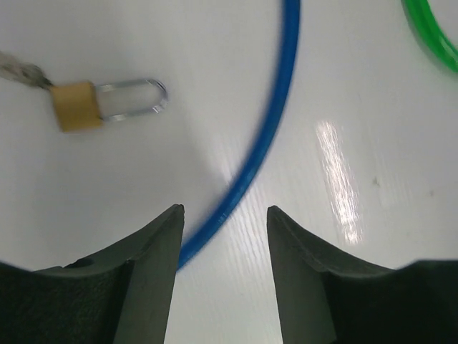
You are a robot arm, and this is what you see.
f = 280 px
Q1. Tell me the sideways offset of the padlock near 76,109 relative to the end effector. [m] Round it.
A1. Just about 0.10m to the left.

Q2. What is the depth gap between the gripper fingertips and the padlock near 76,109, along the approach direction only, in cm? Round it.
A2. 7cm along the approach axis.

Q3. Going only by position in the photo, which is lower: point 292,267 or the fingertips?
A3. Point 292,267 is lower in the photo.

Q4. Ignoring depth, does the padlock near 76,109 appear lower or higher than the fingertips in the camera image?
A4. The padlock near 76,109 is higher in the camera image.

